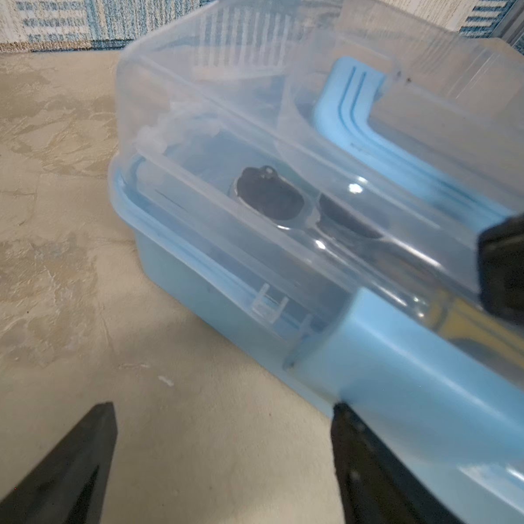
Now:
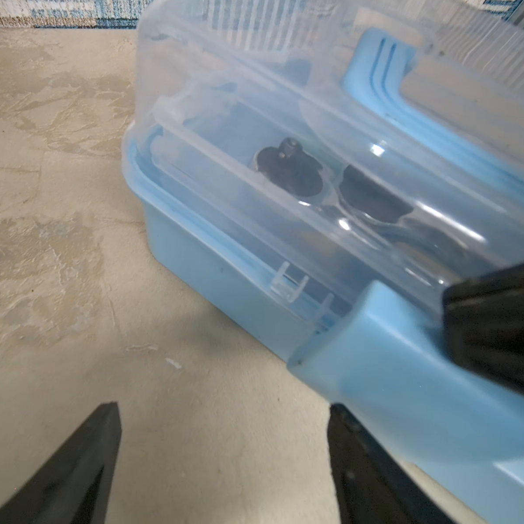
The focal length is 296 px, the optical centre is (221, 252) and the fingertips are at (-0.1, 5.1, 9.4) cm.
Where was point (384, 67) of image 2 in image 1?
[354, 95]
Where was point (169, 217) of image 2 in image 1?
[155, 241]
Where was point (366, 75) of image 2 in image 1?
[335, 105]
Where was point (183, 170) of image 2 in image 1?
[167, 195]
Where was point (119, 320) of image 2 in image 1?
[112, 339]
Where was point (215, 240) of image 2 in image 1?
[199, 262]
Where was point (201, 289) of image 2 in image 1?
[193, 306]
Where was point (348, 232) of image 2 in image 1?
[325, 254]
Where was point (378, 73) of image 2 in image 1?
[348, 101]
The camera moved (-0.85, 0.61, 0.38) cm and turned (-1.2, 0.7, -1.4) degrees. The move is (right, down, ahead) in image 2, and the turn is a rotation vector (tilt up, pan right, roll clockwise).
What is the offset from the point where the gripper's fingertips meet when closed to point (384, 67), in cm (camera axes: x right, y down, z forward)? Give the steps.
In image 1: (354, 95)
Lens distortion: small
Corrected for the turn = (354, 95) rotated by (1.2, -0.7, 1.4) degrees = (355, 91)
Shift in x = 355 - 384 = -29 px
Pixels from centre = 355 - 221 = 134 px
Depth = (focal length · move right - pixels from centre · move ahead) / shift = (296 · (-0.85) - 134 · 0.38) / (-29) = (-251.6 - 50.92) / (-29) = -302.52 / (-29) = 10.4 cm
Right of the camera ≈ 5.8 cm
Down from the camera ≈ -6.1 cm
From the fingertips = (right, down, depth) - fingertips = (5.8, -6.1, 10.4) - (-0.1, 5.1, 9.4) = (5.9, -11.2, 1.0) cm
Between the fingers? no
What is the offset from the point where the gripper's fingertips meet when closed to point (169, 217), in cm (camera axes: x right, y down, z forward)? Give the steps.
In image 1: (155, 241)
Lens distortion: small
Corrected for the turn = (155, 241) rotated by (1.2, -0.7, 1.4) degrees = (151, 233)
Shift in x = 151 - 169 = -18 px
Pixels from centre = 151 - 221 = -70 px
Depth = (focal length · move right - pixels from centre · move ahead) / shift = (296 · (-0.85) - (-70) · 0.38) / (-18) = (-251.6 - (-26.6)) / (-18) = -225 / (-18) = 12.5 cm
Right of the camera = (x - centre x) · depth / focal length = (169 - 221) · 12.5 / 296 = -2.2 cm
Down from the camera = (y - centre y) · depth / focal length = (217 - 252) · 12.5 / 296 = -1.5 cm
From the fingertips = (right, down, depth) - fingertips = (-2.2, -1.5, 12.5) - (-0.1, 5.1, 9.4) = (-2.1, -6.6, 3.1) cm
Between the fingers? no
